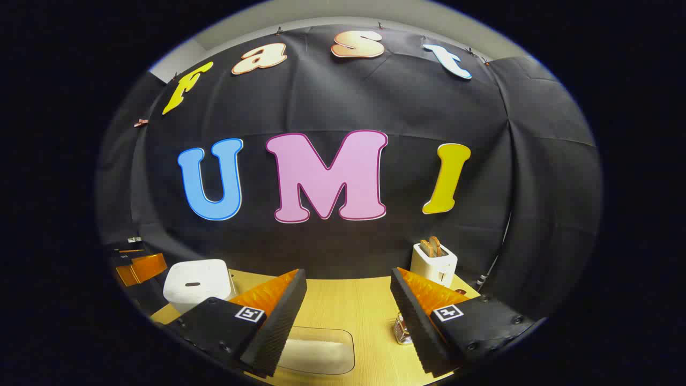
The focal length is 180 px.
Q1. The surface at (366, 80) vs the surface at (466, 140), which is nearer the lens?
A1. The surface at (366, 80)

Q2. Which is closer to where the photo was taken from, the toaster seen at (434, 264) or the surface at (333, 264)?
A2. The toaster seen at (434, 264)

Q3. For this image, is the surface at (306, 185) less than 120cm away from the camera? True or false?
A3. True

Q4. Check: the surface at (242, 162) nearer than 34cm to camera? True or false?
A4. False

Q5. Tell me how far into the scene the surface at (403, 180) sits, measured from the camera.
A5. 54.1cm

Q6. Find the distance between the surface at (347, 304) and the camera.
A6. 50.1cm

